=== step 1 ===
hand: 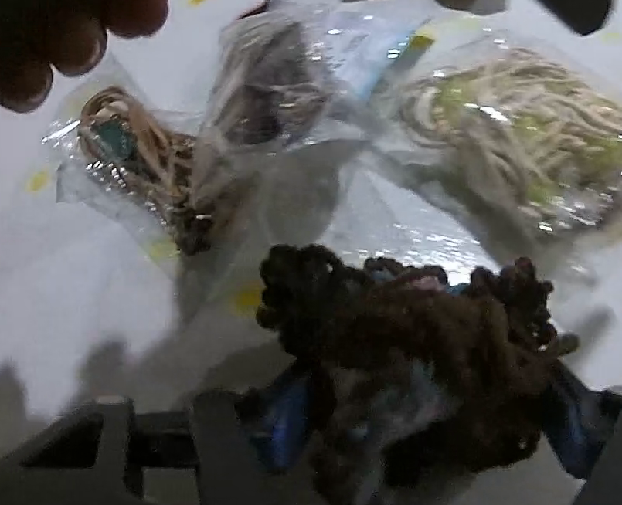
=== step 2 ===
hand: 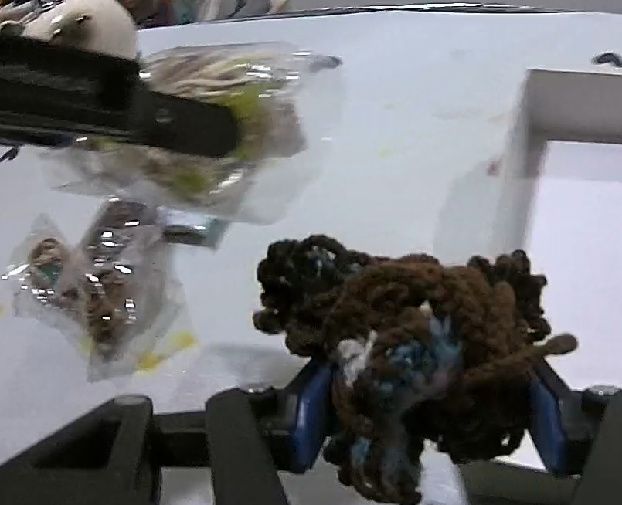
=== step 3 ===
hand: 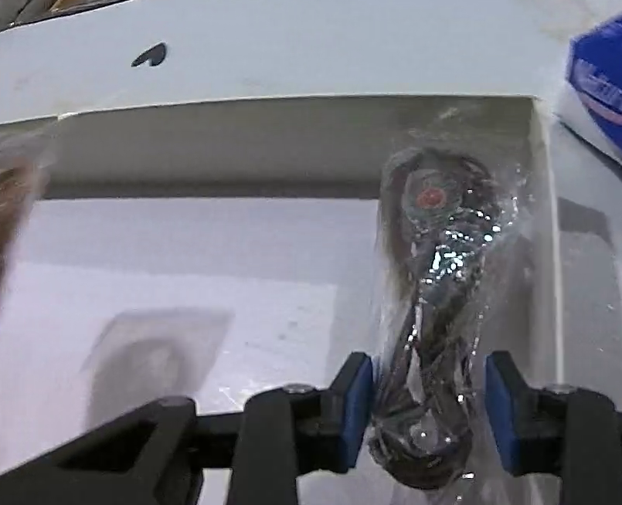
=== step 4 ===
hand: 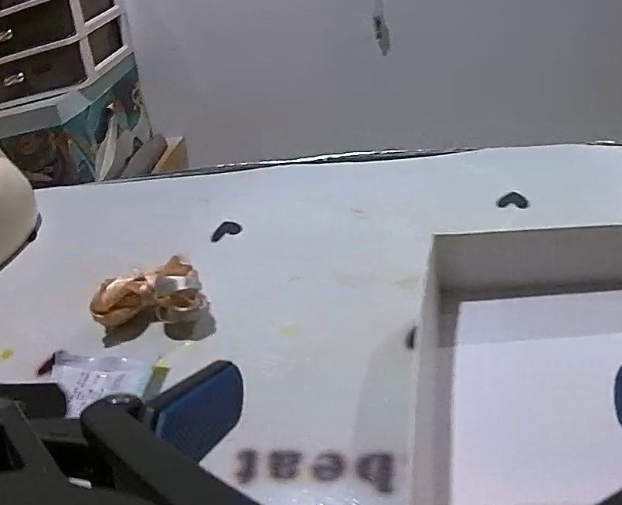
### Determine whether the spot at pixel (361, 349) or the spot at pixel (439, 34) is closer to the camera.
The spot at pixel (361, 349)

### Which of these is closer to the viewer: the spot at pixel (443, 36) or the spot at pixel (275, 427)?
The spot at pixel (275, 427)

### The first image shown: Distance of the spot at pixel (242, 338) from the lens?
~213 mm

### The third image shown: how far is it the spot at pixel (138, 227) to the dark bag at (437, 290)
~171 mm

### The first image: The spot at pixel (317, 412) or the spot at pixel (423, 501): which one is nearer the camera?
The spot at pixel (317, 412)

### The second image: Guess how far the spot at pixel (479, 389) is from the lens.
~120 mm

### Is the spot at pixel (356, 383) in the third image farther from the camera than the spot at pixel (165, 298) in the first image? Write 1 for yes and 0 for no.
0

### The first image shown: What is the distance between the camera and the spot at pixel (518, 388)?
~116 mm

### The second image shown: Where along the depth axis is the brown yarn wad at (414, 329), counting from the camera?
~120 mm

